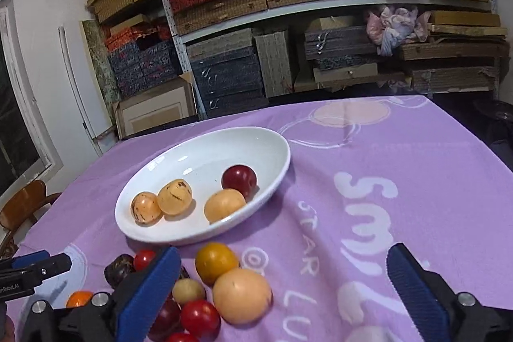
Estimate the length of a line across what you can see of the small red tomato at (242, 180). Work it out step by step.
Actual size ~ 4.0 cm
Opposite edges: (224, 172), (255, 186)
Size in pixels = sqrt((255 - 224)**2 + (186 - 172)**2) = 34 px
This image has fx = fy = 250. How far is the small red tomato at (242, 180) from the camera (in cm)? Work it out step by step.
Depth = focal length * actual size / size in pixels = 250 * 4.0 / 34 = 29.4 cm
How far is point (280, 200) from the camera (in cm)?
28.3
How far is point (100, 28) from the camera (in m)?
1.210
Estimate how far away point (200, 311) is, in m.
0.161
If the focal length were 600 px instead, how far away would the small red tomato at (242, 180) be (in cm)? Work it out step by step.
Depth = focal length * actual size / size in pixels = 600 * 4.0 / 34 = 70.6 cm
